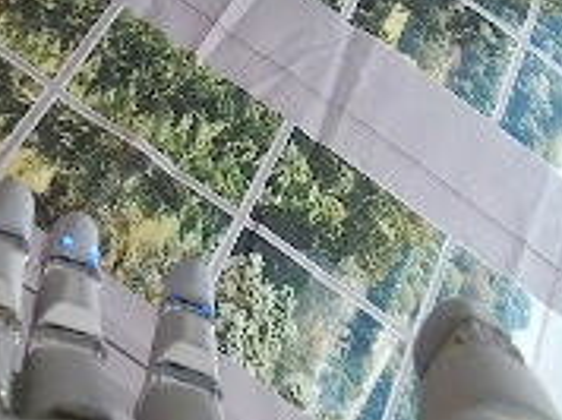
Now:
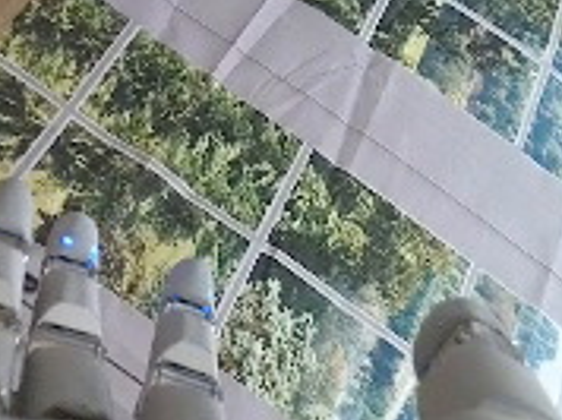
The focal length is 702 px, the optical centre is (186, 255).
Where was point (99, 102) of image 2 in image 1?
[84, 80]
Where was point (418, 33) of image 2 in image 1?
[399, 9]
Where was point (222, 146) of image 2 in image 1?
[206, 124]
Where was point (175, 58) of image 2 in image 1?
[159, 36]
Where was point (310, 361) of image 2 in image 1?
[292, 332]
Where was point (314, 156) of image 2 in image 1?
[294, 132]
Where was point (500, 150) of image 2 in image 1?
[477, 124]
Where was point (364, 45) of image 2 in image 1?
[345, 23]
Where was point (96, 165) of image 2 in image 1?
[81, 143]
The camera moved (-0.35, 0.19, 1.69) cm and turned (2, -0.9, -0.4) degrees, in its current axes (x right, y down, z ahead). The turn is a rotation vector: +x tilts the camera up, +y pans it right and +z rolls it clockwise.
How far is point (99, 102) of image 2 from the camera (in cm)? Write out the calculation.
Match in image 1: (84, 80)
Lens distortion: small, but non-square pixels can throw off triangulation
Depth by eye ≈ 62.5 cm
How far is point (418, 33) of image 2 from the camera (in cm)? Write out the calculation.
Match in image 1: (399, 9)
Lens distortion: small, but non-square pixels can throw off triangulation
Depth by eye ≈ 77.2 cm
